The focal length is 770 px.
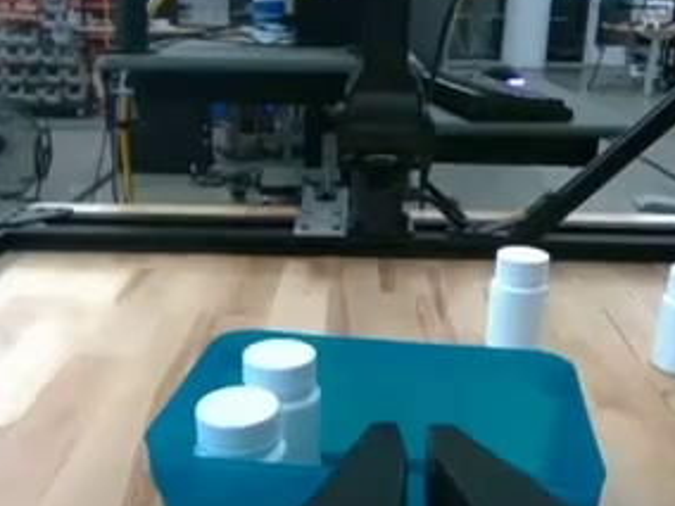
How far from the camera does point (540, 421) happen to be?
0.407 metres

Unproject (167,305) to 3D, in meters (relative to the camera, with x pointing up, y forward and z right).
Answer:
(-0.046, 0.659, -0.145)

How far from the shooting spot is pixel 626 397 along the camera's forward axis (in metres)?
0.512

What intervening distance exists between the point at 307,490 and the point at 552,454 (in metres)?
0.152

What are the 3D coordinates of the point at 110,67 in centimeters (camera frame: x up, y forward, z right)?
(28.4, 122.4, -35.1)

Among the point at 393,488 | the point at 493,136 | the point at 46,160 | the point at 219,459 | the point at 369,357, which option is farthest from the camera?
the point at 46,160

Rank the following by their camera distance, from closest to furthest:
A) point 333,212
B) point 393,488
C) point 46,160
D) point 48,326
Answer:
point 393,488 < point 48,326 < point 333,212 < point 46,160

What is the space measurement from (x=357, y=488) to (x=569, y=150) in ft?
3.766

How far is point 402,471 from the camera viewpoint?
0.085 m

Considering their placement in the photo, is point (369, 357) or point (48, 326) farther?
point (48, 326)

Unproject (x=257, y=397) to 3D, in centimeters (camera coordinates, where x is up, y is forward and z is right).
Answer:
(-6.6, 34.4, -3.6)

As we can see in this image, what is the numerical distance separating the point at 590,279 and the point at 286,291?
0.294 m

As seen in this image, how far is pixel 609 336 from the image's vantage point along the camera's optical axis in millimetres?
613

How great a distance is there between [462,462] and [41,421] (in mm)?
440

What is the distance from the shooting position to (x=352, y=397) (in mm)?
418

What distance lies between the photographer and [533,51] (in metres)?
3.754

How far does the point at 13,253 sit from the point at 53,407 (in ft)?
1.115

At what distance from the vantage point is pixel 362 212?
76.8cm

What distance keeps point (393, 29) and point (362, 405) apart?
0.377 metres

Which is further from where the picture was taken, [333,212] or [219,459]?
[333,212]

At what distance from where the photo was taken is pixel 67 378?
531 mm

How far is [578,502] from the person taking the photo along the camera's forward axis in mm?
300

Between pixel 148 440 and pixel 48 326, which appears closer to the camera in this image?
pixel 148 440
